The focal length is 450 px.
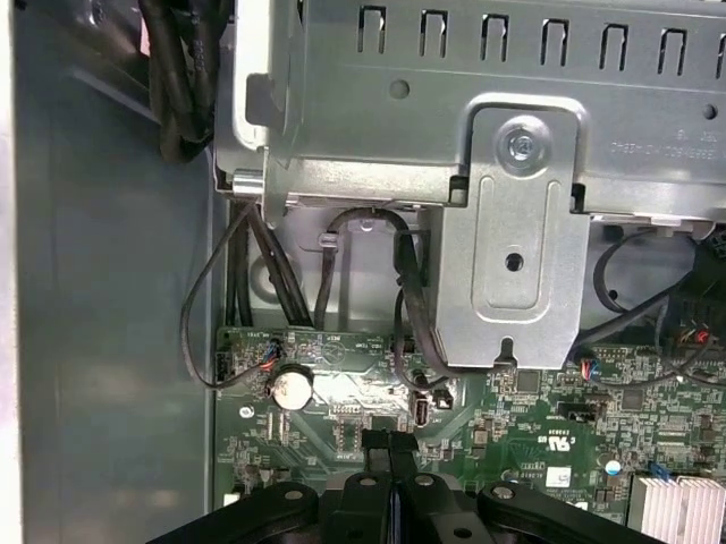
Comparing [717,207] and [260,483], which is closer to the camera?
[717,207]

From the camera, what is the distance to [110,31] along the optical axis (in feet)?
0.388

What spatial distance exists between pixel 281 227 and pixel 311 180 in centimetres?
10.2

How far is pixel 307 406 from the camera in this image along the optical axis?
236mm

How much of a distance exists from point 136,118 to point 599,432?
262mm

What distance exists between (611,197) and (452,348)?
0.239ft

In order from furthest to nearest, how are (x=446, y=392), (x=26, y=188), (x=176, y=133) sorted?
(x=446, y=392)
(x=176, y=133)
(x=26, y=188)

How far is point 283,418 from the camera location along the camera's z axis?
9.31 inches

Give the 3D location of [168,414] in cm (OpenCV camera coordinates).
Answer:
(-7.6, 5.4, 17.5)

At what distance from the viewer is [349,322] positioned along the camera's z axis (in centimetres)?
24.6

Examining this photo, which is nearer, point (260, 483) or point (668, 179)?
point (668, 179)

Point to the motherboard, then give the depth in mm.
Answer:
(522, 418), 240 mm

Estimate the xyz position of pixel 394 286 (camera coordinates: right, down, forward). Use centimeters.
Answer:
(1.7, 0.5, 24.4)

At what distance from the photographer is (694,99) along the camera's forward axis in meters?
0.143

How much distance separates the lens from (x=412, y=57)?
5.44 inches

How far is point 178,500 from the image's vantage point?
19.4 cm

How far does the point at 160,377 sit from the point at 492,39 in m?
0.163

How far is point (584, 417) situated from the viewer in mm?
238
